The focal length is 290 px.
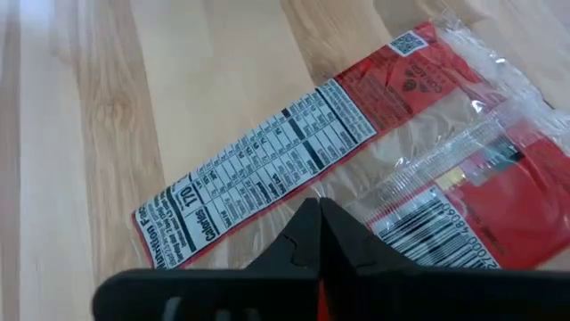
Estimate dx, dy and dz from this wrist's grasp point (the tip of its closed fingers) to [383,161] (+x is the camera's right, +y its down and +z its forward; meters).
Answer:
(0.028, -0.018, 0.007)

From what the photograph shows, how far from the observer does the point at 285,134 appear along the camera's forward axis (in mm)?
128

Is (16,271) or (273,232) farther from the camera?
(16,271)

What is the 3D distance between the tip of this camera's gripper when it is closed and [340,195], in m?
0.014

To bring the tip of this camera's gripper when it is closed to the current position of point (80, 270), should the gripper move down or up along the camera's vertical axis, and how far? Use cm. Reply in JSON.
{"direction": "down", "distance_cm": 3.6}

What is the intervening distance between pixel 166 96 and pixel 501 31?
0.174m

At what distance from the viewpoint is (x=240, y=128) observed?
149 mm

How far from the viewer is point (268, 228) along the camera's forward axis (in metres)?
0.117

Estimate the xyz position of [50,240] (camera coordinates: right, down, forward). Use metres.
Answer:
(-0.128, 0.043, 0.154)

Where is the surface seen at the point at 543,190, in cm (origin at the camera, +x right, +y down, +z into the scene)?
(9.1, 1.0, 10.1)

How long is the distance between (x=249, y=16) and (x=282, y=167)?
0.343 feet

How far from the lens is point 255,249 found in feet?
0.384

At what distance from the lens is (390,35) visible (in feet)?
0.479

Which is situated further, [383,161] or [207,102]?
[207,102]

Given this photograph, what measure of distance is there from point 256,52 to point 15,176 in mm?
164

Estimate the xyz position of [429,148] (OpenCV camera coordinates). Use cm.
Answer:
(5.7, -0.5, 11.4)

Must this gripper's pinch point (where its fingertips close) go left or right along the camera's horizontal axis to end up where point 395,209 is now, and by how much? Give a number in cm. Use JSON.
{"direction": "right", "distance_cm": 3.1}

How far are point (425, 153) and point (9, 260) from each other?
219 millimetres

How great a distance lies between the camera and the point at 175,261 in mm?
122

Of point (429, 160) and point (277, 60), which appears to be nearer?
point (429, 160)

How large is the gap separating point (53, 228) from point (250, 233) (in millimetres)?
119

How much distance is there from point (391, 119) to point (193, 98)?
0.106 m

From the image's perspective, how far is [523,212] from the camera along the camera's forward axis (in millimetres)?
101

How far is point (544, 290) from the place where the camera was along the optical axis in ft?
0.110

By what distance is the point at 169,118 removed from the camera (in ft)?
0.528
